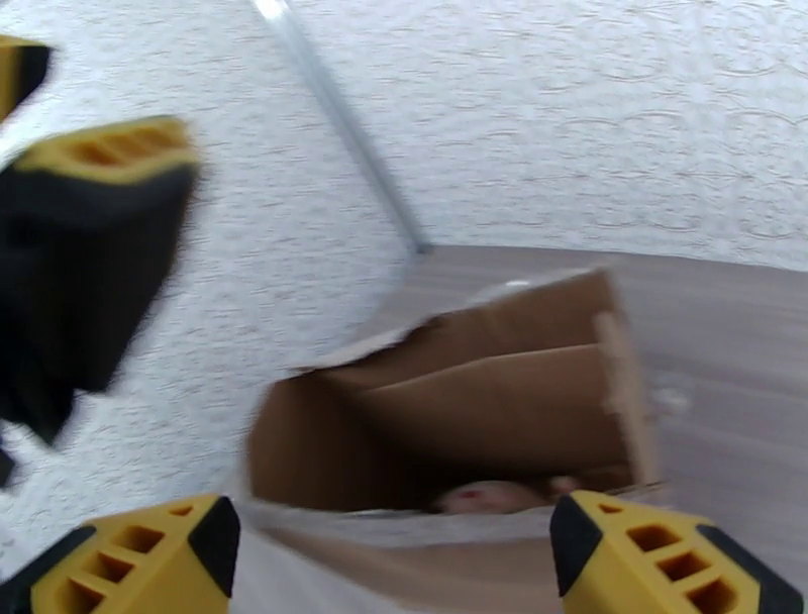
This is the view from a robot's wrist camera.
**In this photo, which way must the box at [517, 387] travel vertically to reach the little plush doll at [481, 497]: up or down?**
Down

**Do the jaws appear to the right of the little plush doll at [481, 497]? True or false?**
False

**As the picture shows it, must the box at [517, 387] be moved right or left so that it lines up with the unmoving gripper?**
Left

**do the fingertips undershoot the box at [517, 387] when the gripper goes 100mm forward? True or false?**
True

